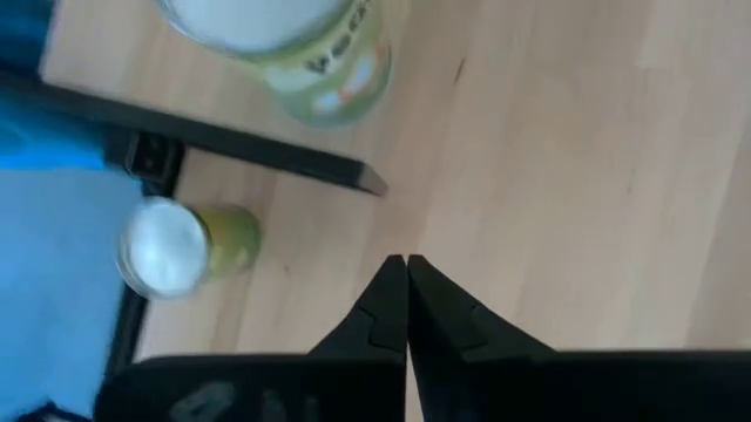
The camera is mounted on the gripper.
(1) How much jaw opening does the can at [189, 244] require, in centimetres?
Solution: A gripper closing on the can at [189, 244] needs an opening of about 6.1 centimetres.
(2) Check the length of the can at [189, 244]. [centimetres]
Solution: End to end, the can at [189, 244] spans about 10.3 centimetres.
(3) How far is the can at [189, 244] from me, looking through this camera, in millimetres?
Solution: The camera is separated from the can at [189, 244] by 259 millimetres.
